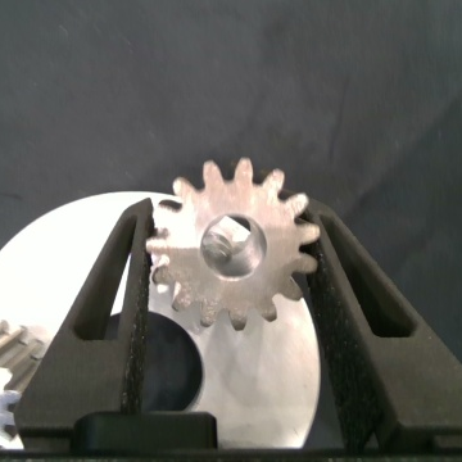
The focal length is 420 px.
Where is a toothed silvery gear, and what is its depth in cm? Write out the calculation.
Position in the image: (244, 212)
Edge pixels: (199, 305), (276, 169)
Size in pixels = √((276 − 199)² + (305 − 169)²) = 156 px
Real size ≈ 3.7 cm
Depth = focal length × real size ÷ size in pixels = 420 × 3.7 ÷ 156 = 10.0 cm
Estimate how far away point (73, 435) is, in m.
0.064
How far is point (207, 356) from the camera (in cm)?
15.6
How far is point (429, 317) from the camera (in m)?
0.159
